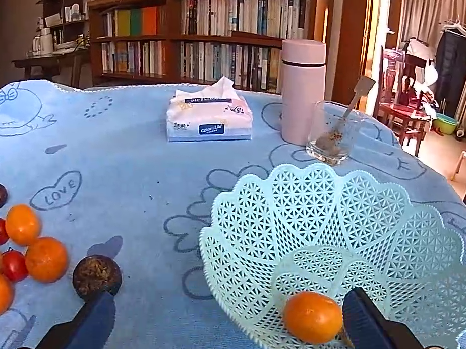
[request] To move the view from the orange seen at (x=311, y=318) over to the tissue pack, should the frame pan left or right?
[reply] left
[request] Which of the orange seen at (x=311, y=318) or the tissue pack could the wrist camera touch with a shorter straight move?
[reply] the orange
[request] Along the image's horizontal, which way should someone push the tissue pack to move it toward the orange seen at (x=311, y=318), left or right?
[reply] right
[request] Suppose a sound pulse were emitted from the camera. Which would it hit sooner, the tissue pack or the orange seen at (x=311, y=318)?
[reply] the orange
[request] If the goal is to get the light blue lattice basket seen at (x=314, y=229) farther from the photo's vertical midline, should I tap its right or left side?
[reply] left
